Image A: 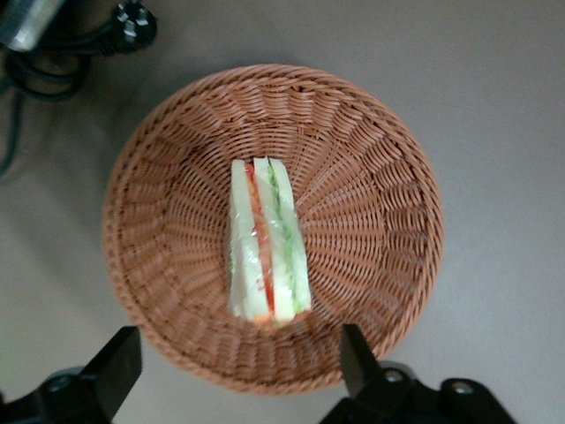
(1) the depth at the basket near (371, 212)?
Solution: About 33 centimetres.
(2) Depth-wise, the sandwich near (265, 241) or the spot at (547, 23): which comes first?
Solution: The sandwich near (265, 241).
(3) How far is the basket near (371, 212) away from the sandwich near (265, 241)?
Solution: About 12 centimetres.
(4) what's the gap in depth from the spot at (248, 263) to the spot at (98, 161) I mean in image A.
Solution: About 9 centimetres.
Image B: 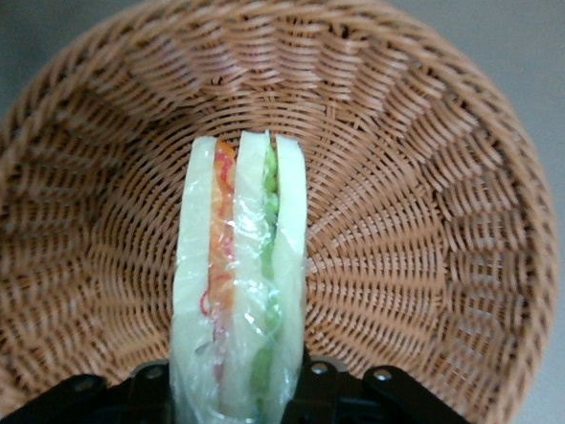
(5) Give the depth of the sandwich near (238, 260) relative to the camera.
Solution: About 13 centimetres.
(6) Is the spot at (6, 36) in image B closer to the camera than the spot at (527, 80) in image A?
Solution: Yes.
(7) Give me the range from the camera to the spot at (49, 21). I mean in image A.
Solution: About 24 centimetres.
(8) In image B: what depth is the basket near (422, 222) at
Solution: About 22 centimetres.
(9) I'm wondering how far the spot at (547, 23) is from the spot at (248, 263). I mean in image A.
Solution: About 34 centimetres.
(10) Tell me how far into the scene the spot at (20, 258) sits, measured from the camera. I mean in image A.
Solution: About 36 centimetres.
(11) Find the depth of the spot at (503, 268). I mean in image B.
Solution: About 20 centimetres.
